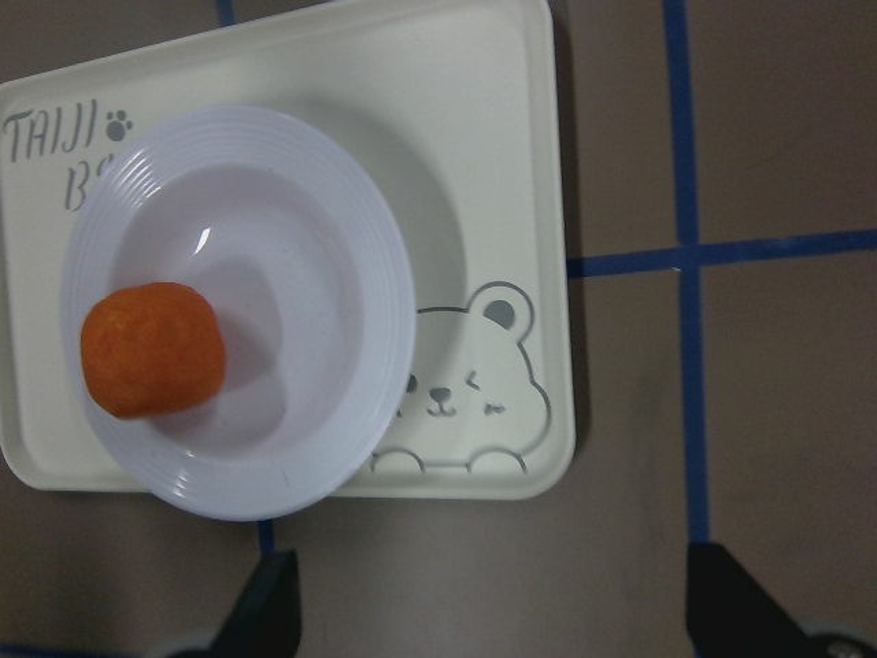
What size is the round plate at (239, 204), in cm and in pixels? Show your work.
Real span ≈ 22.1 cm
Edge pixels: (239, 107), (239, 518)
Span in the image = 518 − 107 = 411 px
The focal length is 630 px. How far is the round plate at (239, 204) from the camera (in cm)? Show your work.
Depth = focal length × real span ÷ span in the image = 630 × 22.1 ÷ 411 = 33.9 cm
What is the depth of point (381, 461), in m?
0.35
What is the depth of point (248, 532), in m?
0.39
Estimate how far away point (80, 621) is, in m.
0.43
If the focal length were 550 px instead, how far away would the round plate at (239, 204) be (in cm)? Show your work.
Depth = focal length × real span ÷ span in the image = 550 × 22.1 ÷ 411 = 29.6 cm
